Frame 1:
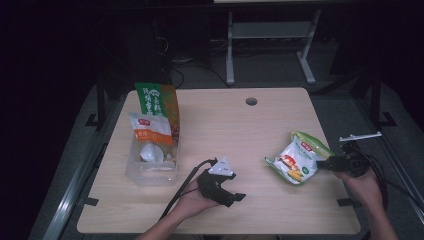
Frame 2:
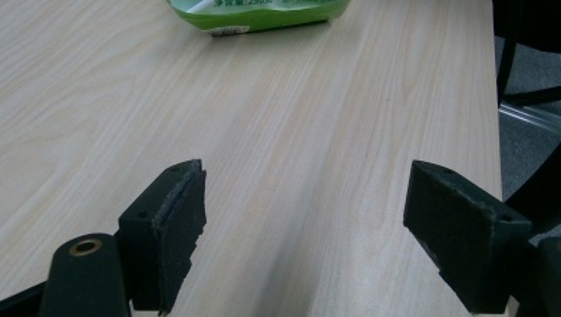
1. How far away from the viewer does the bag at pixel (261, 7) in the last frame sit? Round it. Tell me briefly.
Maybe 20 cm.
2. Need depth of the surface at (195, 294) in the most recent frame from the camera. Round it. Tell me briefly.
The surface at (195, 294) in the most recent frame sits about 13 cm away.
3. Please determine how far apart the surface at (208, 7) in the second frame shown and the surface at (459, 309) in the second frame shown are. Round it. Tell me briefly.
My estimate is 21 cm.
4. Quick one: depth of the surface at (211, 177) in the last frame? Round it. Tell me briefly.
Its depth is about 16 cm.
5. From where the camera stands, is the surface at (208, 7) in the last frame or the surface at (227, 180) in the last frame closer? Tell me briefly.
The surface at (227, 180) in the last frame is nearer the lens.
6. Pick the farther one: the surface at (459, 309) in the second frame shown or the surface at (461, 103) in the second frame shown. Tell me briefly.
The surface at (461, 103) in the second frame shown is further away.
